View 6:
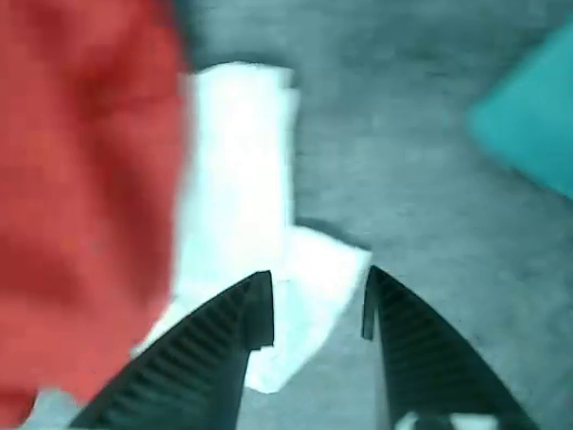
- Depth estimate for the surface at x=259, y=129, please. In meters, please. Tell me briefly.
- The depth is 0.190 m.
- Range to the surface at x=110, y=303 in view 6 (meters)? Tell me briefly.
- Roughly 0.160 m from the viewpoint.
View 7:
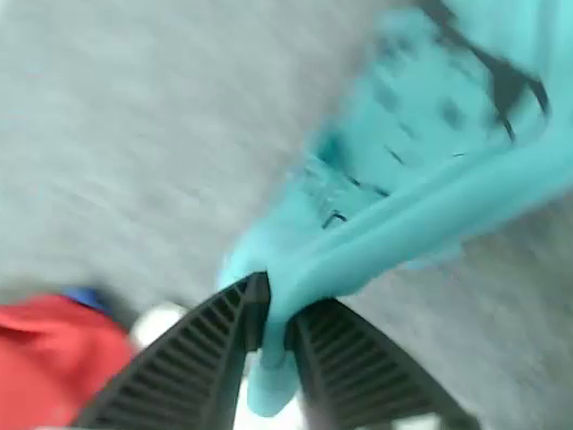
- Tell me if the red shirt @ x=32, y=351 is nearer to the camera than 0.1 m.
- no
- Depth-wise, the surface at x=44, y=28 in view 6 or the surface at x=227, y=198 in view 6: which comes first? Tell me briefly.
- It's the surface at x=44, y=28 in view 6.
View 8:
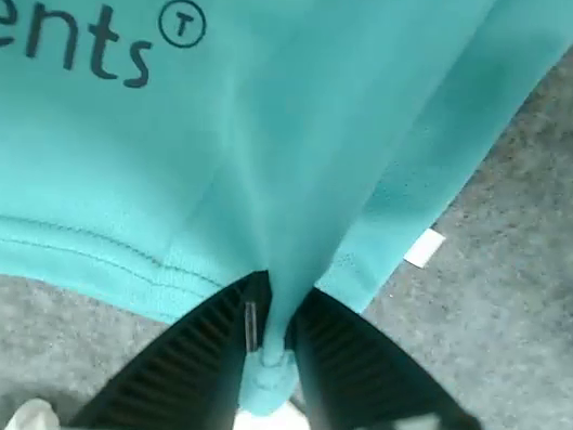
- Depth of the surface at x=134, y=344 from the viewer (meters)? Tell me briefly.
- Approximately 0.174 m.
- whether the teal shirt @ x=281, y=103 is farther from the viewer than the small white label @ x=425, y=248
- no
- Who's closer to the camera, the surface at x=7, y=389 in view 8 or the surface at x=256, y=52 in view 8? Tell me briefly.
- Going with the surface at x=256, y=52 in view 8.
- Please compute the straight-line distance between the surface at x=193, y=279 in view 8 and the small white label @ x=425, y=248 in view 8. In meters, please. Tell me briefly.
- About 0.079 m apart.
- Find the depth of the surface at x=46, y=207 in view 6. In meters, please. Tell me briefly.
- Looks like 0.143 m.
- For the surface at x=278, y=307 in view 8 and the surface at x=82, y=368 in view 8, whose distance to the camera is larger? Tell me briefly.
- Farther: the surface at x=82, y=368 in view 8
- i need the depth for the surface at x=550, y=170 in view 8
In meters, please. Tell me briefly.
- The camera is 0.161 m from the surface at x=550, y=170 in view 8.
